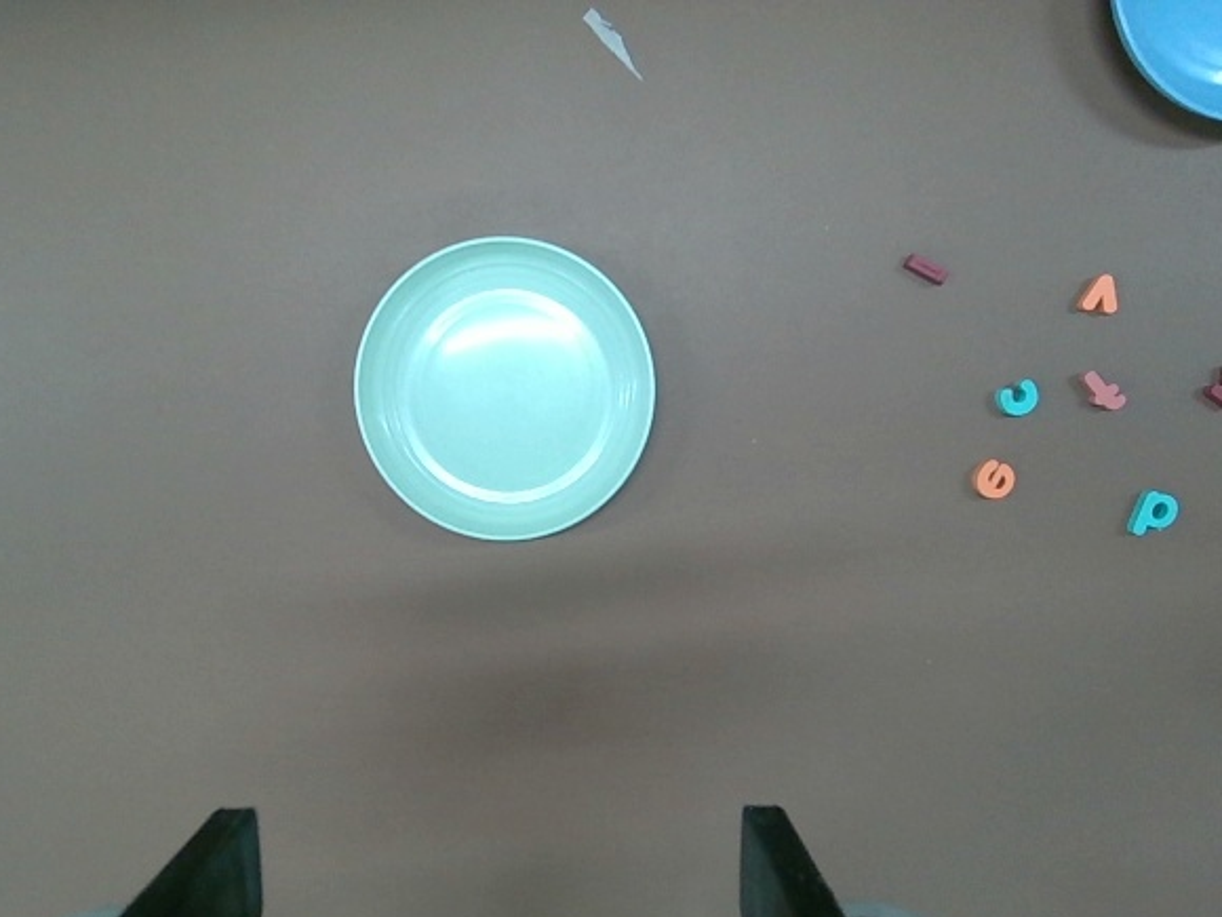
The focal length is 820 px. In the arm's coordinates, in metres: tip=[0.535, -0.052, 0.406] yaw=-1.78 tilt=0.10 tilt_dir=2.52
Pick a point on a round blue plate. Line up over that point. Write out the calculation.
Round blue plate: at (502, 363)
Where the gripper would land: (562, 500)
Error right in the picture ≈ -0.039 m
Error up in the picture ≈ 0.092 m
Picture right, in the arm's axes = (cos(yaw), sin(yaw)) = (cos(-1.78), sin(-1.78)) = (-0.208, -0.978)
Picture up, in the arm's axes = (-sin(yaw), cos(yaw)) = (0.978, -0.208)
Move = error right · picture right + error up · picture up = -0.039 · (-0.208, -0.978) + 0.092 · (0.978, -0.208) = (0.098, 0.019) m
Goal = tip + move = (0.535, -0.052) + (0.098, 0.019) = (0.633, -0.033) m
Distance to move = √(0.098² + 0.019²) = 0.100 m
Lined up to begin with (within 0.02 m)? 0.100 ≥ 0.02, so no
